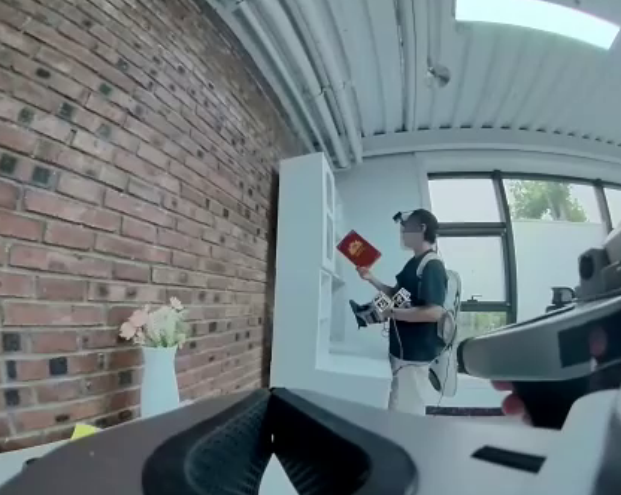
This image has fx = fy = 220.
Prompt: How far away does the flowers at (155, 322) sit from the point where this was shot? Measure in millimeters. Digits only.
Response: 366

Prompt: Depth of the spot at (465, 164) from the viewer? Measure in millimeters. Digits only.
Response: 2372

Prompt: At which pixel can you see the white vase, and how far away, in millimeters?
Response: (158, 385), 346 mm

Prompt: Find a person. Give the pixel, then the depth in millimeters.
Response: (420, 312), 1124 mm

